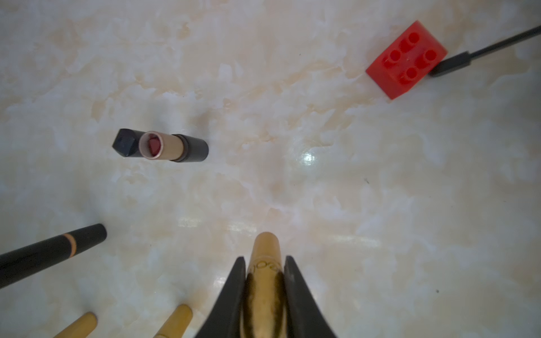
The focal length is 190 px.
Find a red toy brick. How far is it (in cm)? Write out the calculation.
Location: (416, 52)
Opposite edges: (390, 45), (422, 78)
Apparent size = sqrt((422 - 390)^2 + (78 - 45)^2) = 46 px
Real size: about 3.0 cm
Depth = focal length * real size / apparent size = 190 * 3.0 / 46 = 12.4 cm
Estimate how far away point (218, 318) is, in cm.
6.1
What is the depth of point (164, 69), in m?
0.170
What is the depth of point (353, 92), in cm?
15.2
